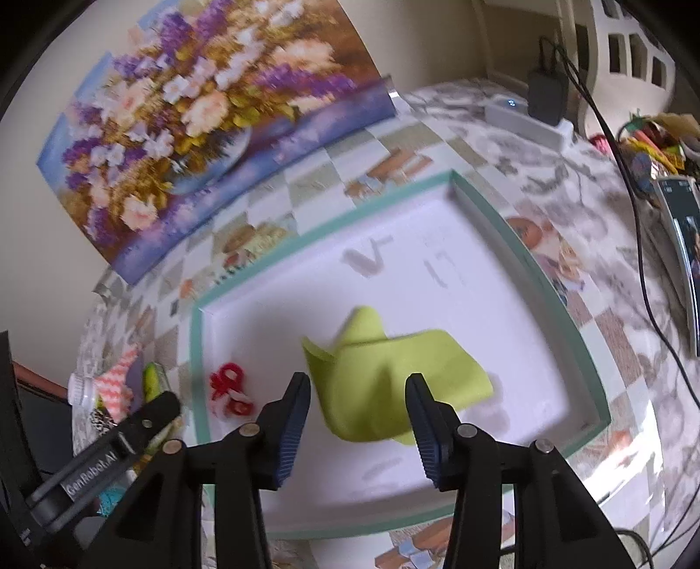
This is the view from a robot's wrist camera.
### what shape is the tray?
roughly square

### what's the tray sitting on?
a table with a patterned covering

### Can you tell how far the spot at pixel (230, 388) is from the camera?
20.6 cm

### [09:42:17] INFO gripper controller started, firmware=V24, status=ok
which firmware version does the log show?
V24

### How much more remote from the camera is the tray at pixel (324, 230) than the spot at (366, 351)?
4.6 cm

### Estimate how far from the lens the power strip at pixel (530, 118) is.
20.3 cm

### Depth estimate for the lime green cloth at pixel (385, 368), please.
17.5 cm

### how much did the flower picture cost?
can't tell from the photo

